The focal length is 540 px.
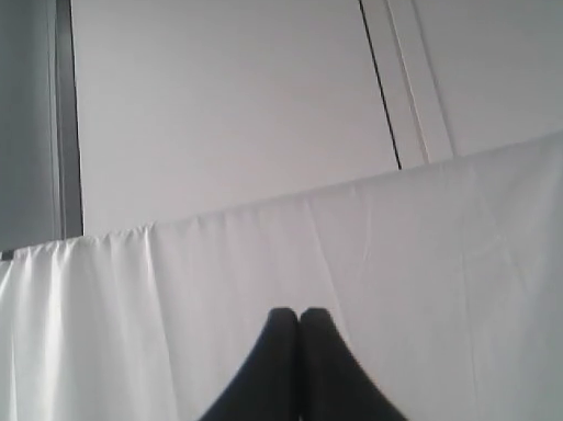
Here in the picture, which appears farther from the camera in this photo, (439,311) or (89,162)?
(89,162)

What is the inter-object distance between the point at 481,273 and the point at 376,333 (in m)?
0.178

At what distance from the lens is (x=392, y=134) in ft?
3.861

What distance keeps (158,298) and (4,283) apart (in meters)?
0.290

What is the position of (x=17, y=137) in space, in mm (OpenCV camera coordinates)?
(-640, -177, 1328)

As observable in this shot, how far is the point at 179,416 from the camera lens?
0.817m

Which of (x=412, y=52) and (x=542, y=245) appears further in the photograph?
(x=412, y=52)

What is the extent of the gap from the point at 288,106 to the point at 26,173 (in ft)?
2.119

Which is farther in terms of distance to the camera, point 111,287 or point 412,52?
point 412,52

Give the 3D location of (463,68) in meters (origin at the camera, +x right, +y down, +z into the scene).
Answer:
(0.404, -0.316, 1.194)

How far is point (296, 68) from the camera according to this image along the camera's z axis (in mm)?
1244

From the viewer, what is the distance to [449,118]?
3.830ft

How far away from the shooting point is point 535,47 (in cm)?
117.5

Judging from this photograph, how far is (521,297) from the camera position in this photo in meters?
0.781

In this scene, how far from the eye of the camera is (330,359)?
9.2 cm

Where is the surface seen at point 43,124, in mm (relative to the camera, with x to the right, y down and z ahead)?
(-585, -212, 1346)

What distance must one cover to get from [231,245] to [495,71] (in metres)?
0.720

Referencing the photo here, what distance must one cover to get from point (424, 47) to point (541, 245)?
0.606m

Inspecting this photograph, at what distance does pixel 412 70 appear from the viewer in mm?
1215

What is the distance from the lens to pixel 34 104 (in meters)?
1.356

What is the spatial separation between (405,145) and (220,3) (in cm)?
58.1
